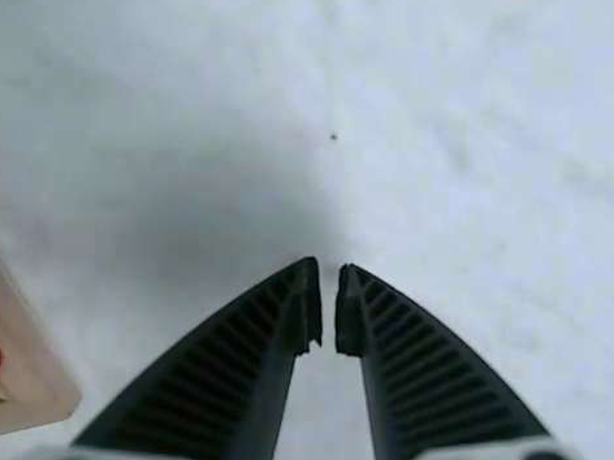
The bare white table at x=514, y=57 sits 11.0 cm from the camera.
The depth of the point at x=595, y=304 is 13.0 cm.
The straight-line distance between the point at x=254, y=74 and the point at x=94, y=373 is 8.7 cm.
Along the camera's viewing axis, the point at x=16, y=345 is 15.0 cm out.
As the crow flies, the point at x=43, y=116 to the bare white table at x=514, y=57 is 9.6 cm.
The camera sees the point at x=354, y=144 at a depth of 12.1 cm.
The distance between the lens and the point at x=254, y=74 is 11.7 cm.
